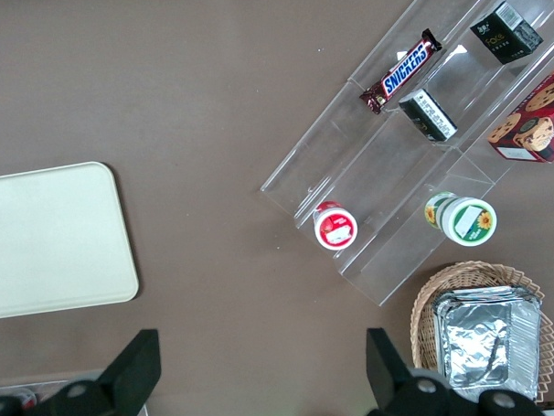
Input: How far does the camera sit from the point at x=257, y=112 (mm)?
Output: About 596 millimeters.
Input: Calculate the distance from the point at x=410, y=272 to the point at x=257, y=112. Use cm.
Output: 35.7 centimeters
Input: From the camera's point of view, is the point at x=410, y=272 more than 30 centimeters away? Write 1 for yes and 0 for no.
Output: 1
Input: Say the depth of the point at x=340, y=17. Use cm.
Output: I'd say 56.2 centimeters.
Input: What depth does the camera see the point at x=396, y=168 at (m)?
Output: Estimated at 0.601 meters.
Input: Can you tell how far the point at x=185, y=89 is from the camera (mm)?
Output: Somewhere near 595 millimeters.
